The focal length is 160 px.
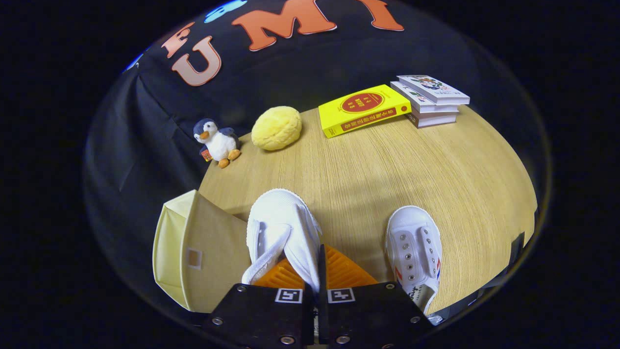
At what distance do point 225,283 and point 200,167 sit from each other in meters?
0.927

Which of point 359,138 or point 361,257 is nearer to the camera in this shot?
point 361,257

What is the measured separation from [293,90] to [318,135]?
11.82 inches

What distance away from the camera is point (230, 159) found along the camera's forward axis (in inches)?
22.11

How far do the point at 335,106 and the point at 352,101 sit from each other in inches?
2.22

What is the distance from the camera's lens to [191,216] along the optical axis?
18.2cm

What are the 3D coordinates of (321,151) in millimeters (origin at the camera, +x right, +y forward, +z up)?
(29, 417, 69)

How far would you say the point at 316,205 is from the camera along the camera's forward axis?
0.322m

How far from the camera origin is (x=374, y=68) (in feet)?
1.505

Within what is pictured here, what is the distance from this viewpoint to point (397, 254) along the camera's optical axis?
0.166 m

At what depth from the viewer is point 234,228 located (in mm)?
267

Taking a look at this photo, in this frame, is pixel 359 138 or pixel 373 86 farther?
pixel 373 86

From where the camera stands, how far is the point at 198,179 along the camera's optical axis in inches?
33.87

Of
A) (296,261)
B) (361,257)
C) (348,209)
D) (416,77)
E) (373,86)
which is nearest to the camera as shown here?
(296,261)

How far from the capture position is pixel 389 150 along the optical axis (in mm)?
337

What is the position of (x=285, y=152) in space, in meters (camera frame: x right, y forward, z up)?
(-0.075, 0.472, 0.075)

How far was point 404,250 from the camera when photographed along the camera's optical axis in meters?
0.164

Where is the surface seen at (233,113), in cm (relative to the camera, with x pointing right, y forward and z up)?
(-37.7, 67.3, 34.3)

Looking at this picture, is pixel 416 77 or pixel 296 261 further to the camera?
pixel 416 77

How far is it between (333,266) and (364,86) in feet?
2.247

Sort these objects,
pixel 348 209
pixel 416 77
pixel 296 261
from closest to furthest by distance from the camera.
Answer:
pixel 296 261
pixel 348 209
pixel 416 77

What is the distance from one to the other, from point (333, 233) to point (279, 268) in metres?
0.196

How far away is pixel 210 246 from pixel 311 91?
66.6cm
